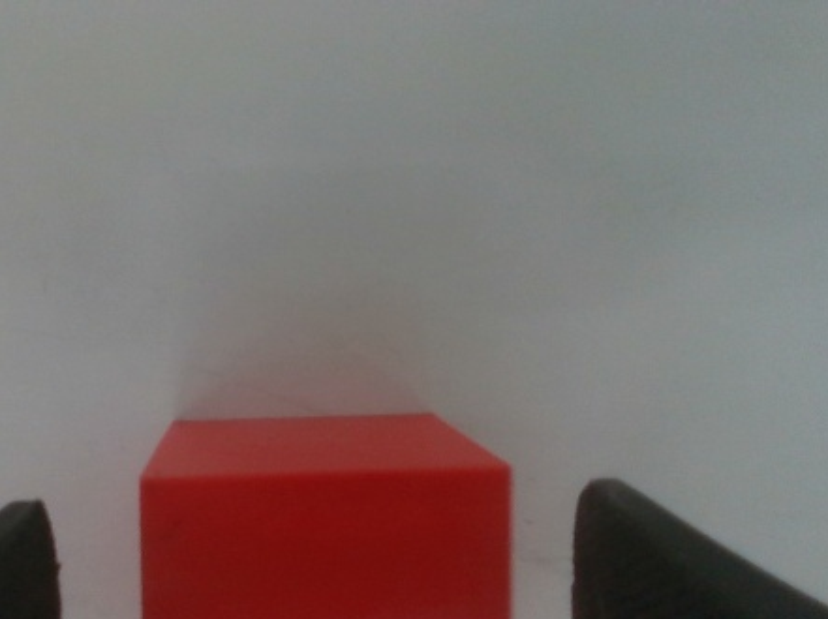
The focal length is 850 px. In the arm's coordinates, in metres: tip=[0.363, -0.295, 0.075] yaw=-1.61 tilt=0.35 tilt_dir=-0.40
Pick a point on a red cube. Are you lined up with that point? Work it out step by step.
Red cube: at (325, 522)
Spot straight below the gripper: (322, 550)
Offset right in the picture ≈ 0.001 m
Offset up in the picture ≈ 0.004 m
Picture right, in the arm's axes = (cos(yaw), sin(yaw)) = (cos(-1.61), sin(-1.61)) = (-0.039, -0.999)
Picture up, in the arm's axes = (-sin(yaw), cos(yaw)) = (0.999, -0.039)
Move = offset right × picture right + offset up × picture up = 0.001 × (-0.039, -0.999) + 0.004 × (0.999, -0.039) = (0.004, -0.001) m
Target = tip + move = (0.363, -0.295) + (0.004, -0.001) = (0.367, -0.296) m
Length of the move = √(0.004² + (-0.001)²) = 0.004 m
Lined up (within 0.02 m)? 0.004 < 0.02, so yes
